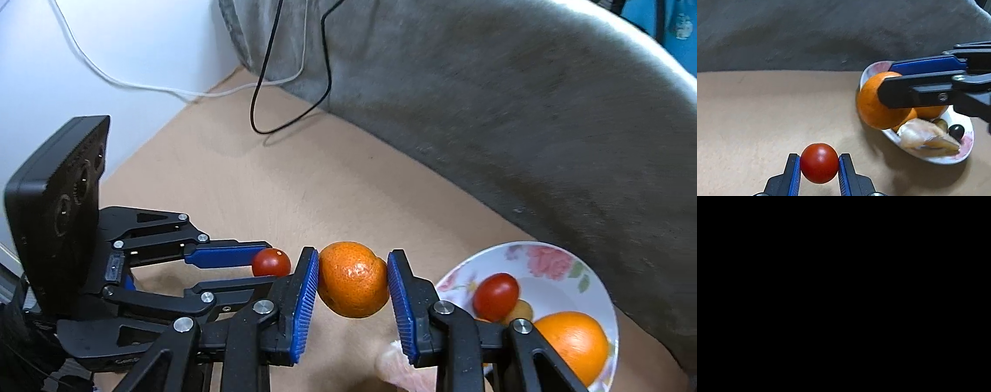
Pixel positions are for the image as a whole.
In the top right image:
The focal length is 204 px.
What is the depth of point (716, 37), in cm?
20.5
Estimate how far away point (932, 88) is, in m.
0.093
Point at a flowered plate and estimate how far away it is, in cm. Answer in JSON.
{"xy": [951, 159], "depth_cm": 18.6}
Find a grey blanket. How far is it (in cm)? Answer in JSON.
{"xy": [774, 13], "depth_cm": 20.7}
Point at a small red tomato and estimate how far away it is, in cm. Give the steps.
Pixel: (818, 163)
Endpoints: (819, 142), (819, 184)
Span in the image = 184 - 142 = 42 px
Actual span ≈ 2.5 cm
Distance from the camera = focal length * actual span / span in the image = 204 * 2.5 / 42 = 12.1 cm
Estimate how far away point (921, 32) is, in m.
0.286
